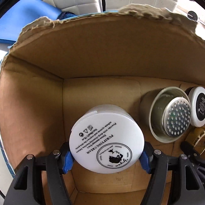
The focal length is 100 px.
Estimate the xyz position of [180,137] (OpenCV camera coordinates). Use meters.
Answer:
(0.143, 0.063, 0.125)

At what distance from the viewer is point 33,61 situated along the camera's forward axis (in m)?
0.068

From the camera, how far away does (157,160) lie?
6.0cm

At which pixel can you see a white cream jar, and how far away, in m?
(105, 142), 0.076 m

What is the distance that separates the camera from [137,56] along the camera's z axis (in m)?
0.078

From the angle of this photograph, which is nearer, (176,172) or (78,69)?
(176,172)

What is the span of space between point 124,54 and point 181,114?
0.085 m

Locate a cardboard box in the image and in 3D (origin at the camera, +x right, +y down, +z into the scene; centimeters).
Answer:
(31, 100), at (-7.1, -0.2, 7.8)

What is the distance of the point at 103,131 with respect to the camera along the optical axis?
75 millimetres

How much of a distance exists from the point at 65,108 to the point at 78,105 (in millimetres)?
21

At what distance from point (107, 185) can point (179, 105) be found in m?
0.182

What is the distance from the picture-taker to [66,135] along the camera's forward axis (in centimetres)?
14.0

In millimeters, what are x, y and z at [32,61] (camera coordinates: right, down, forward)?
(-67, -40, 69)

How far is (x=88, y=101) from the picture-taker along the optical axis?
0.134 m

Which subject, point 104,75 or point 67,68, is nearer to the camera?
point 67,68

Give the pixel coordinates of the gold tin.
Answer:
[200, 140]

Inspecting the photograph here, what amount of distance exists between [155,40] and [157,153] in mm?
92

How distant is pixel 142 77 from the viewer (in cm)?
12.7

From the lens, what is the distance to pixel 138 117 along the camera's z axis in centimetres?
12.9

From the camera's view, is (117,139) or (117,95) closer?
(117,139)
